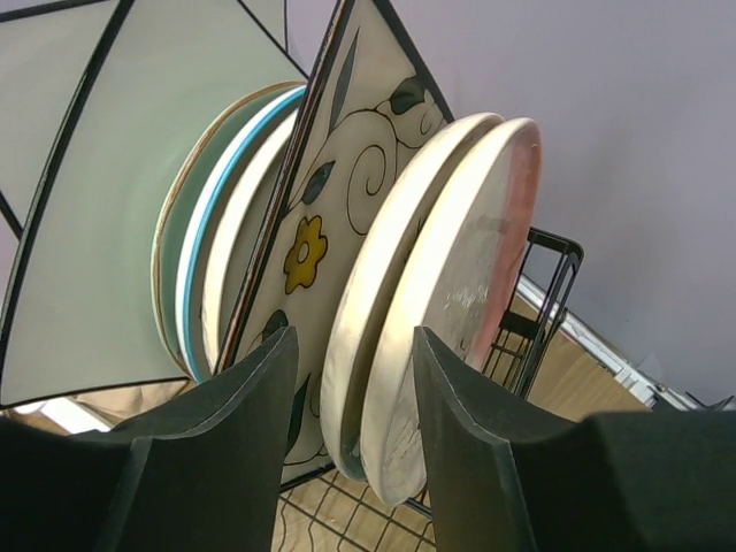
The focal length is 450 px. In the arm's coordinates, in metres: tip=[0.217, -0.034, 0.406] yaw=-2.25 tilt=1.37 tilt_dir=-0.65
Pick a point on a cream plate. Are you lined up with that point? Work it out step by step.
Cream plate: pixel (238, 227)
Where the gripper would land, going straight down: (364, 356)
Gap right in the picture ≈ -0.048 m
Gap up in the picture ≈ 0.053 m
Picture right, in the arm's axes = (cos(yaw), sin(yaw)) = (cos(-2.25), sin(-2.25)) = (-0.628, -0.778)
Picture up, in the arm's axes = (-sin(yaw), cos(yaw)) = (0.778, -0.628)
Move = gap right · picture right + gap up · picture up = -0.048 · (-0.628, -0.778) + 0.053 · (0.778, -0.628) = (0.071, 0.004) m
New position = tip + move = (0.217, -0.034) + (0.071, 0.004) = (0.288, -0.030) m
Length of the move = √(0.071² + 0.004²) = 0.071 m
Lined up (within 0.02 m)? 0.071 ≥ 0.02, so no
